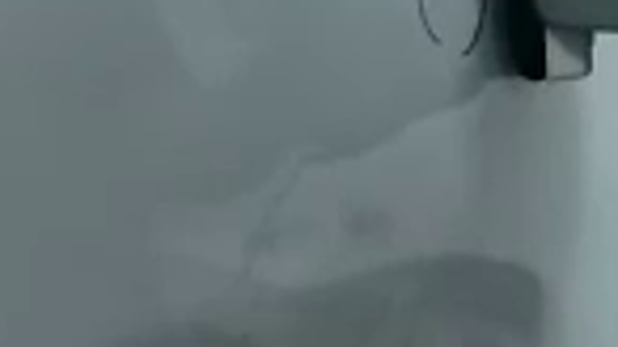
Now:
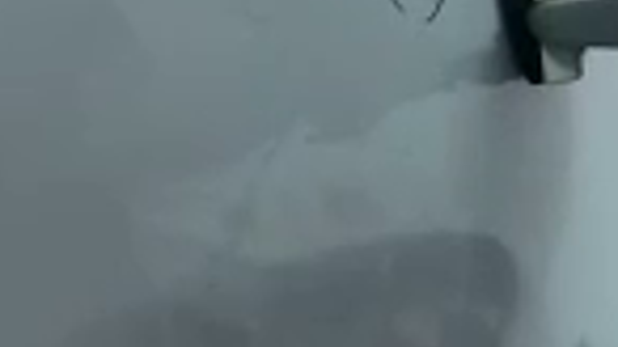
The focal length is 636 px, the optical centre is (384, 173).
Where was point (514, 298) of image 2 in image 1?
[541, 322]
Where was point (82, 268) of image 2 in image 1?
[97, 289]
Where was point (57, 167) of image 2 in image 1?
[72, 184]
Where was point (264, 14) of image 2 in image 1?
[288, 30]
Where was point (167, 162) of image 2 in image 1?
[186, 181]
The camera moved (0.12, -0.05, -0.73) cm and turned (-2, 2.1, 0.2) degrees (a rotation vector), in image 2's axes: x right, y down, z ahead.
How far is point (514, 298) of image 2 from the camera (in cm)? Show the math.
Same point in image 1: (541, 322)
Lens distortion: small
With the camera's turn undone = (541, 322) rotated by (2, -2.1, -0.2) degrees = (516, 297)
Shift in x = 516 - 514 = 2 px, too small to triangulate
Depth by eye: about 40.3 cm
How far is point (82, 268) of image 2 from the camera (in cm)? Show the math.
Same point in image 1: (97, 289)
Lens distortion: too large to triangulate
Depth by eye: about 17.5 cm
